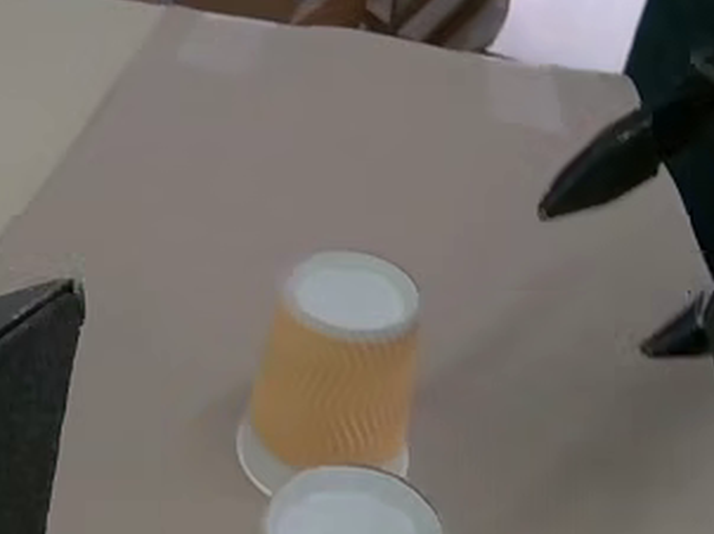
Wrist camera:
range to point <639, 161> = 0.344 m.
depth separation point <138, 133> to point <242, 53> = 0.135 m.
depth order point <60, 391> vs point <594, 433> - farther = Point <594, 433>.
